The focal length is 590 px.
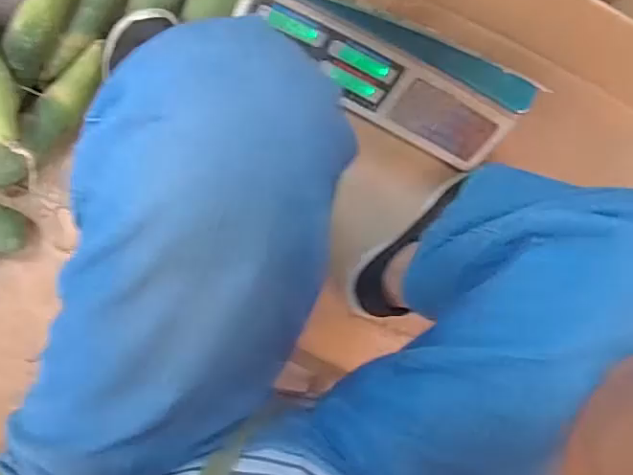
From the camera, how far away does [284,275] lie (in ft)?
0.840

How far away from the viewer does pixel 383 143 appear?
707 millimetres

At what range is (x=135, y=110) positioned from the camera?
22.2 centimetres

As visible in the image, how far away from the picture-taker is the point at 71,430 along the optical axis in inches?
12.13
